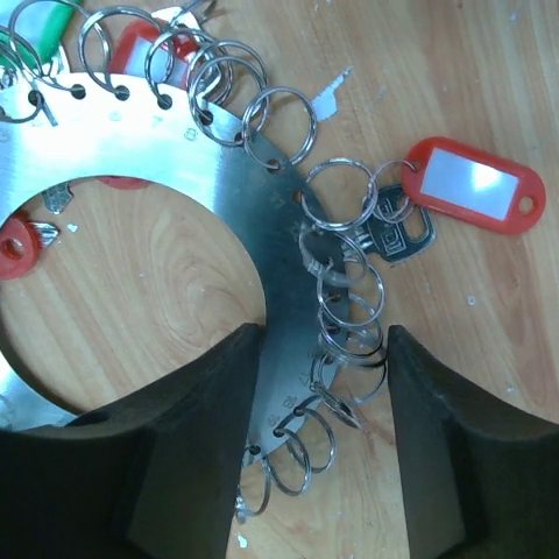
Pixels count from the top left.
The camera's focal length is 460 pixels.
(1) If the green tag @ (43,20) were pushed toward the left edge of the photo, would it get horizontally farther from the red tag @ (488,191)?
Solution: yes
(2) Sliding the red tag @ (488,191) straight sideways in the image until it meets the green tag @ (43,20), which direction would it travel: right or left?
Solution: left
(3) Which is nearer to bumping into the top border of the picture: the green tag @ (43,20) or the red tag @ (488,191)?
Solution: the green tag
